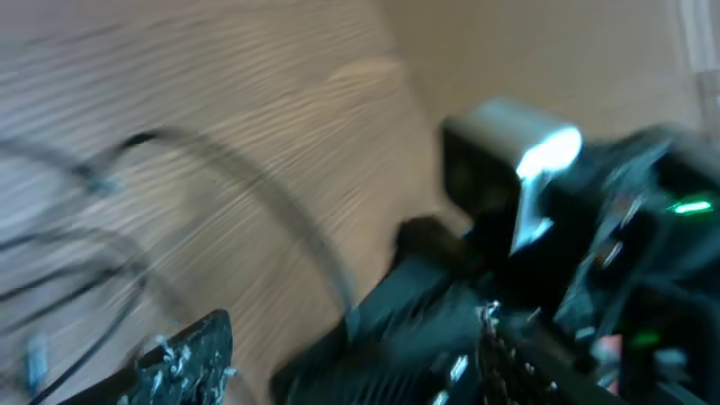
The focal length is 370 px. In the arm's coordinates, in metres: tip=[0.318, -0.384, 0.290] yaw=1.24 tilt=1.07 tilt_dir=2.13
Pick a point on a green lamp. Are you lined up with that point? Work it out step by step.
Green lamp: pixel (687, 207)
Going straight down, the gripper lands at: (71, 314)
Error right in the picture: about 0.121 m
Error up in the picture: about 0.048 m
Picture right, in the arm's axes = (cos(yaw), sin(yaw)) = (cos(1.24), sin(1.24)) = (0.325, 0.946)
Picture up, in the arm's axes = (-sin(yaw), cos(yaw)) = (-0.946, 0.325)
Move = error right * picture right + error up * picture up = 0.121 * (0.325, 0.946) + 0.048 * (-0.946, 0.325) = (-0.006, 0.130) m
Goal = tip + move = (0.318, -0.384) + (-0.006, 0.130) = (0.312, -0.254) m
Length of the move = sqrt((-0.006)^2 + 0.130^2) = 0.130 m
Lined up (within 0.02 m)? 0.130 >= 0.02, so no
